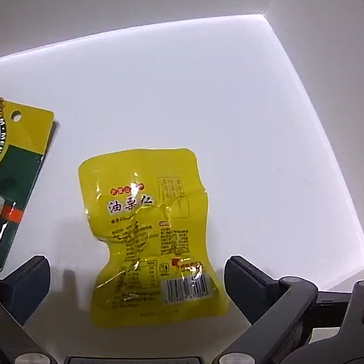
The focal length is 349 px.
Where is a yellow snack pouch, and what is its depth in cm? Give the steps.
Pixel: (151, 235)
Endpoints: (144, 148), (160, 324)
Size in the image = √((160 - 144)² + (324 - 148)²) = 177 px
Actual size ≈ 9.9 cm
Depth = focal length · actual size / size in the image = 349 · 9.9 / 177 = 19.5 cm
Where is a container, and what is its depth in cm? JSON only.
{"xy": [322, 9], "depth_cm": 21.0}
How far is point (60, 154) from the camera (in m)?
0.215
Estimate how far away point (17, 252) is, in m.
0.192
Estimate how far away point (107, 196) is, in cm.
18.8
